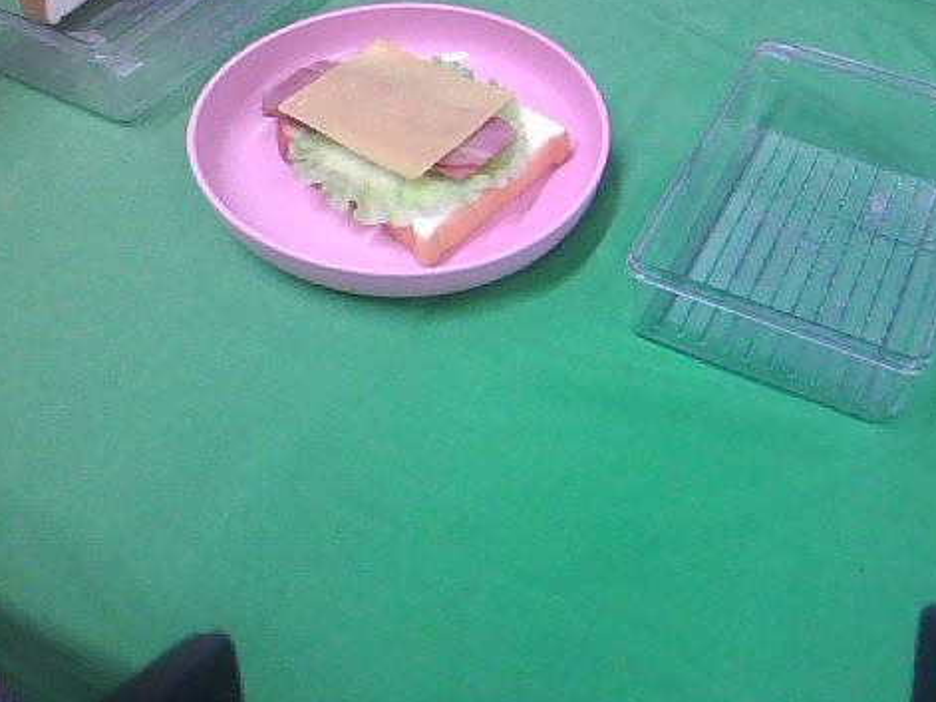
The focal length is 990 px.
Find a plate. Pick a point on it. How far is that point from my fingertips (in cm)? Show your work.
Where the fingertips would meet: pixel (565, 686), depth ≈ 12.0 cm
Plate: pixel (267, 205), depth ≈ 48.6 cm
Forward = object depth - fingertip depth = 48.6 - 12.0 = 36.6 cm
Right of the fingertips ≈ -14.4 cm
Down from the fingertips ≈ -14.0 cm
Total distance = √(forward² + right² + down²) = √(36.6² + (-14.4)² + (-14.0)²) = 41.7 cm
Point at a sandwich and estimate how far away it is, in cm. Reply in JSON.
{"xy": [412, 146], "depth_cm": 47.9}
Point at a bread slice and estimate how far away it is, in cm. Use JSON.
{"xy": [430, 237], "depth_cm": 46.3}
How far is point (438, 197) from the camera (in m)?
0.468
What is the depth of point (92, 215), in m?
0.486
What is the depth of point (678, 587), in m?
0.387
